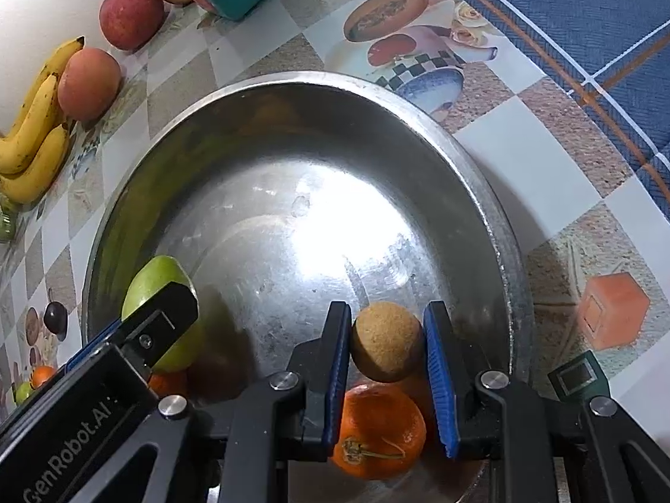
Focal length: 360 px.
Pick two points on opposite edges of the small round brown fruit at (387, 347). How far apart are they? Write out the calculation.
Actual span ≈ 2.6 cm
Edges: (387, 301), (387, 382)
Span in pixels = 382 - 301 = 81 px
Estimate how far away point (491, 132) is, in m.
0.15
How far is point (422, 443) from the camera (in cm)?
10.9
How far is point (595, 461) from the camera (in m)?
0.05
